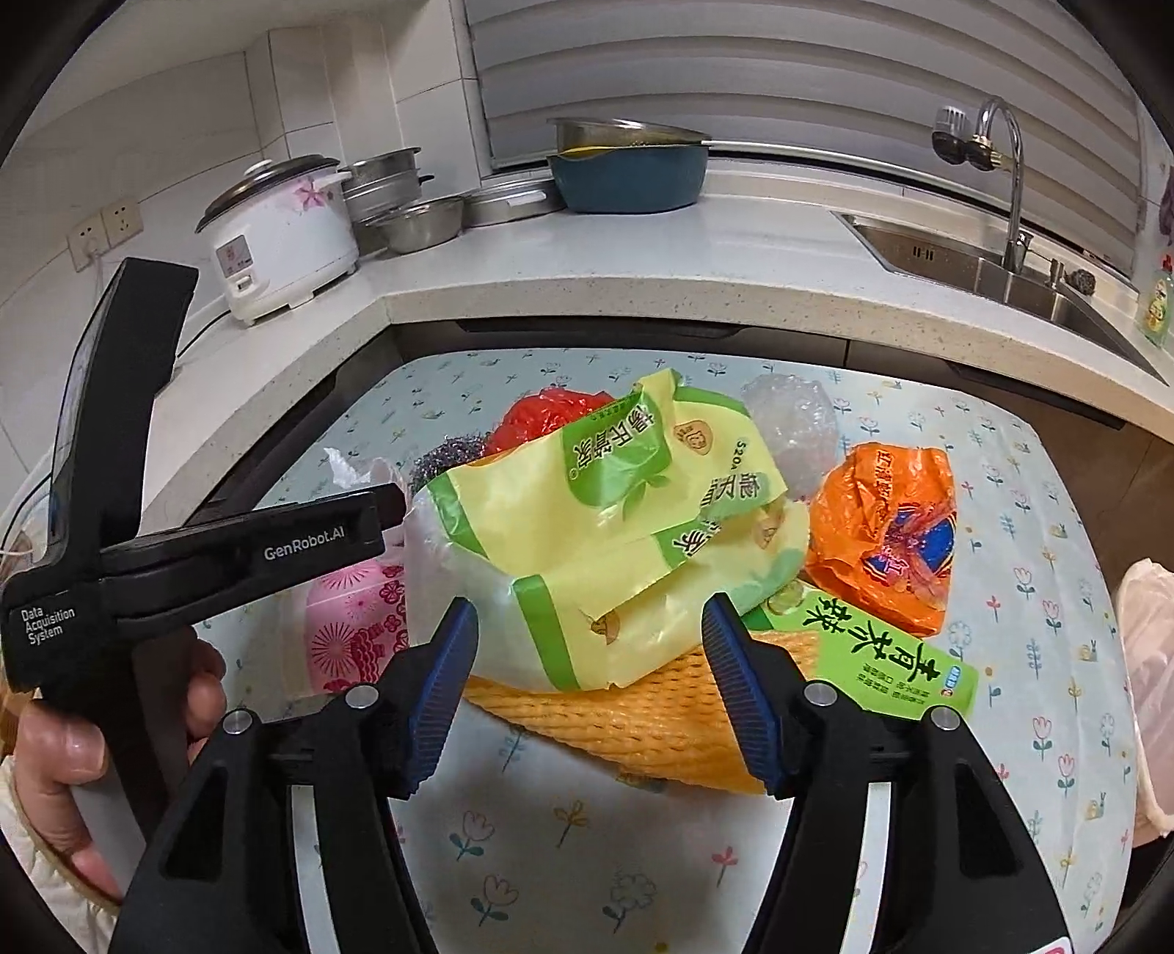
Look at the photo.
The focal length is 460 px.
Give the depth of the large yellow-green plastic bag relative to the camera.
The range from the camera to the large yellow-green plastic bag is 14.8 centimeters.

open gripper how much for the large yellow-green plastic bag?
The breadth of the large yellow-green plastic bag is about 8.7 centimeters.

